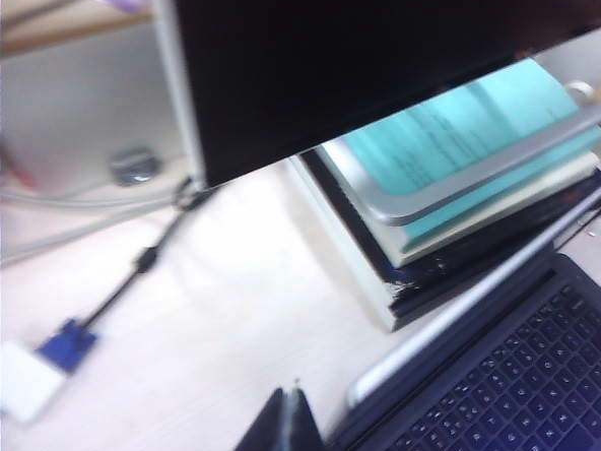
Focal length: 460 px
sideways move needed to align with the blue plug located at (66, 344)? (Unit: inches) A rough figure will do. Taken left-right from the claw, the blue plug located at (66, 344) is located 8 inches left.
Along the approach vector, what's the offset from the TCP to the blue plug located at (66, 344)? (Unit: inches) A rough figure will do. The fingertips would come level with the blue plug located at (66, 344) after a forward move of 8 inches.
